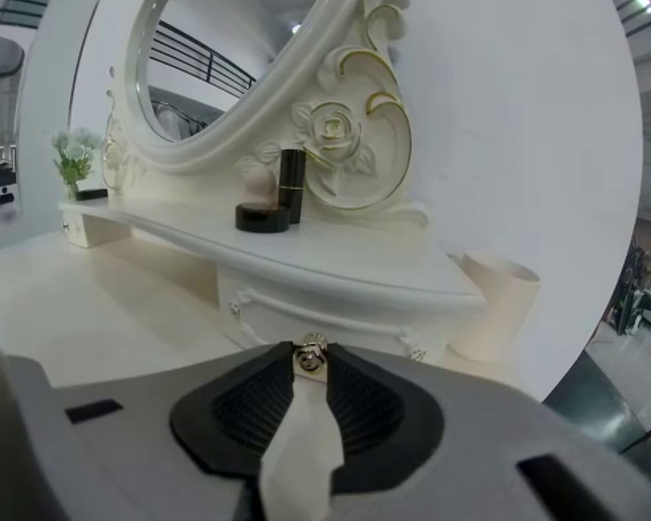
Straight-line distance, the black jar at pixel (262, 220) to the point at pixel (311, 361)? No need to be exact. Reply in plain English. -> ~12 cm
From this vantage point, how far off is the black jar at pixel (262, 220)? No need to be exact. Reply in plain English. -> I'd say 16 cm.
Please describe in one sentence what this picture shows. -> A gripper is positioned in front of a white, ornate dressing table with a mirror, a few small black cosmetic items, a vase of flowers and a pale cylindrical container.
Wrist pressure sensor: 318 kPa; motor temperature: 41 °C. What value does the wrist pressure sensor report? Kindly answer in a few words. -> 318 kPa
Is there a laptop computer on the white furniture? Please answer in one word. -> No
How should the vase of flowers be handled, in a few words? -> Gently, keeping it upright.
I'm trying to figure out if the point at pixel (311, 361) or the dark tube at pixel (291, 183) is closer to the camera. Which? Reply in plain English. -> Pretty sure it's the point at pixel (311, 361).
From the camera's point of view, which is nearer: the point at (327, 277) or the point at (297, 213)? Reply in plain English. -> Pretty sure it's the point at (327, 277).
